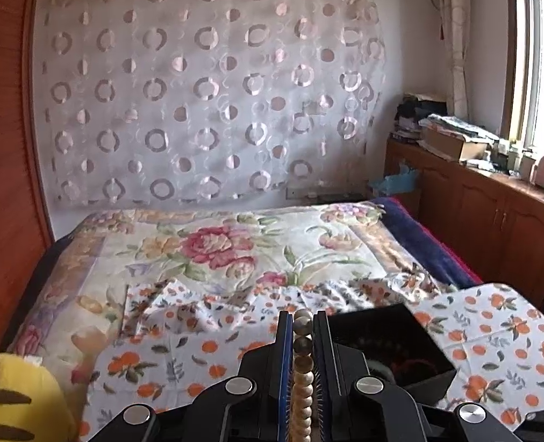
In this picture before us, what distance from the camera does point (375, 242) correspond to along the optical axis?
1.237 meters

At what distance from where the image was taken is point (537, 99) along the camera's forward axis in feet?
4.676

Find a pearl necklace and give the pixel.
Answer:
[302,416]

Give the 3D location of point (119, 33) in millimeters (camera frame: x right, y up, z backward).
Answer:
(-952, 1139, -1624)

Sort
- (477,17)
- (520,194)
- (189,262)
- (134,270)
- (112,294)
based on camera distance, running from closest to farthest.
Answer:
(112,294) < (134,270) < (189,262) < (520,194) < (477,17)

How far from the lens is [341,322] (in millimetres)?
372

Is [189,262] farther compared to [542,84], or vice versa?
[542,84]

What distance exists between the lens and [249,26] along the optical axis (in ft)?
5.868

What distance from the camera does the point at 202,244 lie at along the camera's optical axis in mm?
1214

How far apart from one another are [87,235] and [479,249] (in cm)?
185.1

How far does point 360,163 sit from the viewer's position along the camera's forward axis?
226.9 centimetres

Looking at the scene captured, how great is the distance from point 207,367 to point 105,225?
3.606 ft

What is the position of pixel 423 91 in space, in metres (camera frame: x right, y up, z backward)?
(1.111, 0.996, -2.167)

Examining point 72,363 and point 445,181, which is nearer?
point 72,363

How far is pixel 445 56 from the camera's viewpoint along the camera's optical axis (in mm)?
1890

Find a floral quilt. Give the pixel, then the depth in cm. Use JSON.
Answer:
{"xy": [218, 250], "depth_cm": 117.0}

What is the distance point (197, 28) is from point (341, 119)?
111.9 centimetres

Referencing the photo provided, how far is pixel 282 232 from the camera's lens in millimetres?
1306

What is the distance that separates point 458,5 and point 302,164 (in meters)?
1.597
